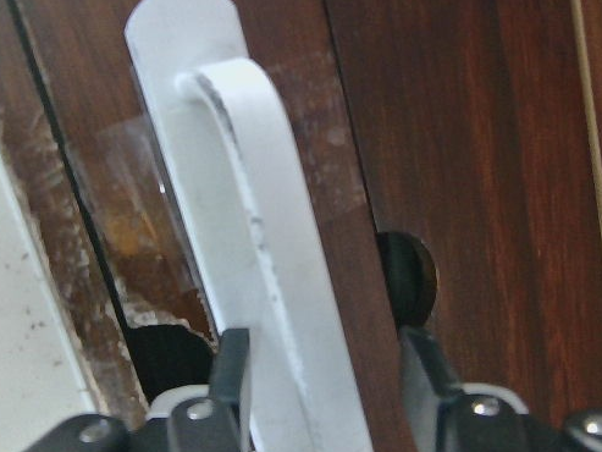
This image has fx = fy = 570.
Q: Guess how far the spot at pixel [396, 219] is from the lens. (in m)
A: 0.183
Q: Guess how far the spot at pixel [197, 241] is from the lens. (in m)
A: 0.150
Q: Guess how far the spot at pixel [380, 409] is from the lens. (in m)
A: 0.190
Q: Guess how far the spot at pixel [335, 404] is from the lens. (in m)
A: 0.141
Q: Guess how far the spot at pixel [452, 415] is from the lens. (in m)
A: 0.109
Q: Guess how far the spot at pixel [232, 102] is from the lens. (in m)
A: 0.120
